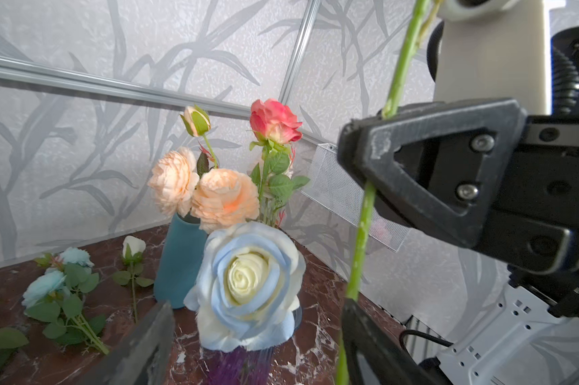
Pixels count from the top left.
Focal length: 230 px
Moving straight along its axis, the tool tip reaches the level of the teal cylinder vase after 11.6 inches.
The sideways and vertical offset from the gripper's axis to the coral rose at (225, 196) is 1.2 inches to the left and 1.2 inches down.
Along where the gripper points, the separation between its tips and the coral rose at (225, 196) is 5.7 inches.
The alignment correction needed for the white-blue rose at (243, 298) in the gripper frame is 0.3 inches to the left and 1.5 inches down.
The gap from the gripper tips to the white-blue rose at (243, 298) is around 2.1 inches.
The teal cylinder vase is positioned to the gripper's left.
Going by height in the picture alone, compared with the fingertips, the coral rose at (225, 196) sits higher.
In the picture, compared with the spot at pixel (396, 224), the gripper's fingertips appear lower.
